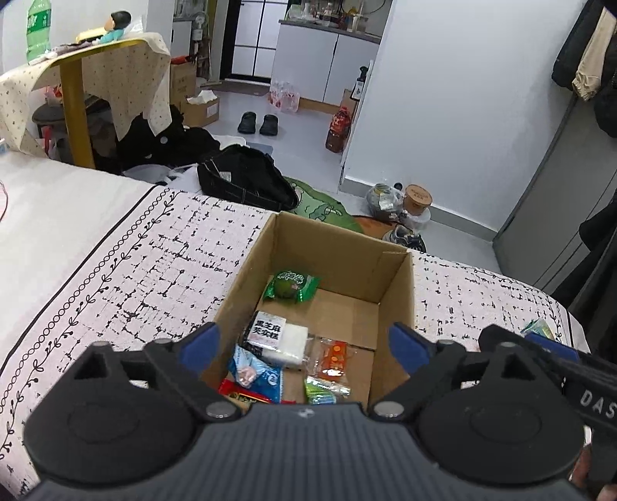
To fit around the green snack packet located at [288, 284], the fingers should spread 3.1 cm.
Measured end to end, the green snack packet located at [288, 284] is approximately 5.4 cm.
